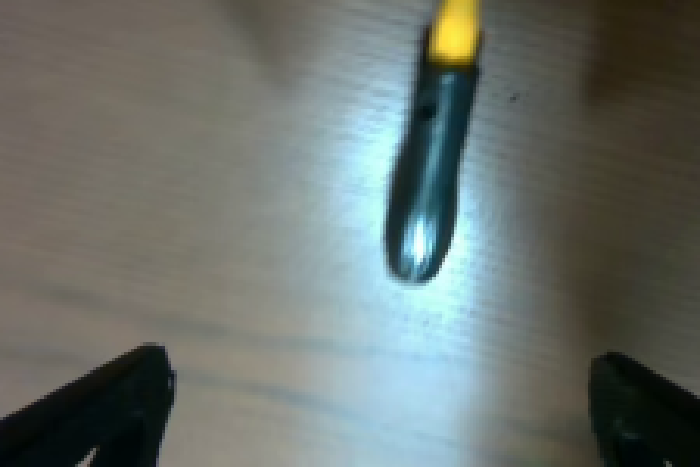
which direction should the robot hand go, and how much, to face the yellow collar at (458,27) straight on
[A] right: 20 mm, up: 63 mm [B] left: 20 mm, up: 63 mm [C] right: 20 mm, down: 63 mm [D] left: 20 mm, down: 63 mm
A
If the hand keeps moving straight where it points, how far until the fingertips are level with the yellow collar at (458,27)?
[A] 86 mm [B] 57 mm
B
